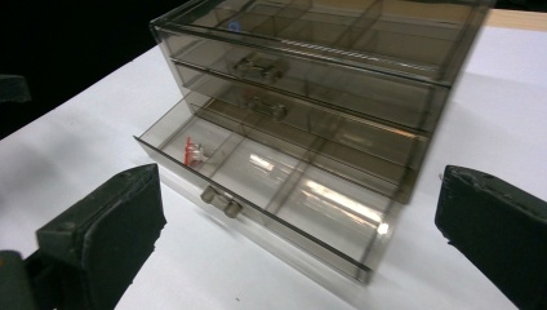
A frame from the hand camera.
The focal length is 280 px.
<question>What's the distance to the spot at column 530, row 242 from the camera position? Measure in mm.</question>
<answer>about 62 millimetres</answer>
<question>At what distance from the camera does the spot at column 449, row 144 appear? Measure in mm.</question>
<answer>about 232 millimetres</answer>
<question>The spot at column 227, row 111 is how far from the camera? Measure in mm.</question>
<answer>about 265 millimetres</answer>
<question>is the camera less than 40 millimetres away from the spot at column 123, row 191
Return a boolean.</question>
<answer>false</answer>
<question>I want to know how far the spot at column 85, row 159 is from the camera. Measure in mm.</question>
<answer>about 296 millimetres</answer>
